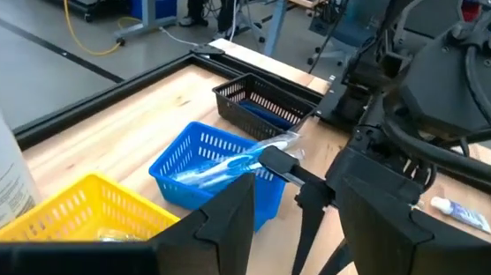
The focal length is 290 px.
Q1. How far away along the pointing direction is the blue tray @ (207, 166) from the gripper fingertips? (Unit: inches)
A1. 9.3

Q2. How far to the left or right of where the gripper is pointing is the blue tray @ (207, 166)? (Unit: inches) Count right as positive.
A2. -3.6

